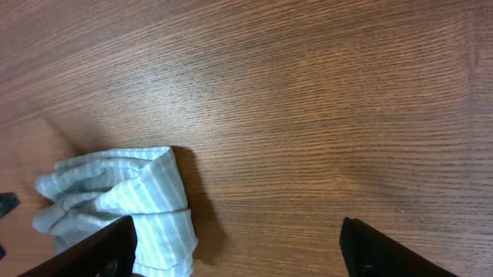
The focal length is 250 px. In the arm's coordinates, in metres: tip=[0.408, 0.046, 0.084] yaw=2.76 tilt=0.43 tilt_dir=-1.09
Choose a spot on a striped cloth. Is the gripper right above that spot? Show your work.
Striped cloth: pixel (88, 184)
Spot straight below the gripper: (287, 166)
Error right in the picture ~ -0.181 m
Error up in the picture ~ -0.030 m
Picture right, in the arm's axes = (cos(yaw), sin(yaw)) = (cos(2.76), sin(2.76)) = (-0.928, 0.372)
Picture up, in the arm's axes = (-sin(yaw), cos(yaw)) = (-0.372, -0.928)
Move = error right * picture right + error up * picture up = -0.181 * (-0.928, 0.372) + (-0.030) * (-0.372, -0.928) = (0.179, -0.039) m
Goal = tip + move = (0.408, 0.046) + (0.179, -0.039) = (0.587, 0.007) m
Length of the move = sqrt(0.179**2 + (-0.039)**2) = 0.183 m
Lined up (within 0.02 m)? 0.183 >= 0.02, so no
